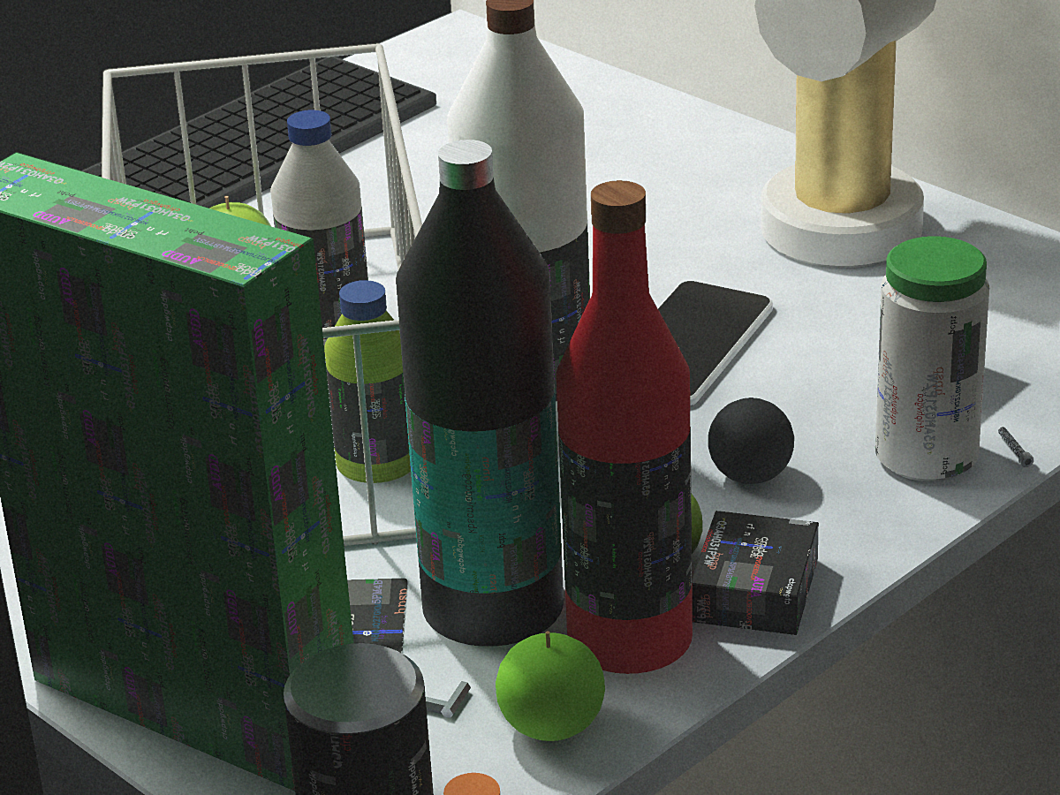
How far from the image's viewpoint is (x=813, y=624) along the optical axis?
4.965 feet

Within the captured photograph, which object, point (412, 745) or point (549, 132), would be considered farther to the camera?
point (549, 132)

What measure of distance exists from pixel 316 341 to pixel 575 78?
3.106ft

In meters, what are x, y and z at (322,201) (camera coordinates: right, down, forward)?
(-0.145, -0.137, 1.741)

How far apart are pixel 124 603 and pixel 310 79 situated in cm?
85.9

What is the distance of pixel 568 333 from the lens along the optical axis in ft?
5.398

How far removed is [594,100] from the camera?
2.151 m

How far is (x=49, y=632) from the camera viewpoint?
1.464 meters

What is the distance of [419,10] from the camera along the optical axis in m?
4.710

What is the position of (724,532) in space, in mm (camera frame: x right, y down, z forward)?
(121, 84, 1547)

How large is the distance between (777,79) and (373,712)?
936 millimetres

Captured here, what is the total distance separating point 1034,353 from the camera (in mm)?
1768

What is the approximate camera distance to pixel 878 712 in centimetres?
230.8

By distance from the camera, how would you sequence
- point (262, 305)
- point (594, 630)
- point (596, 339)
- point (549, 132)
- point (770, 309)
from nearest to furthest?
point (262, 305)
point (596, 339)
point (594, 630)
point (549, 132)
point (770, 309)

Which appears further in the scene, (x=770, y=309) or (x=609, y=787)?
(x=770, y=309)

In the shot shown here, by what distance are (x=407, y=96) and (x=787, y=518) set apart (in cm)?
72.0

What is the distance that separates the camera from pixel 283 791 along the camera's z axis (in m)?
1.404
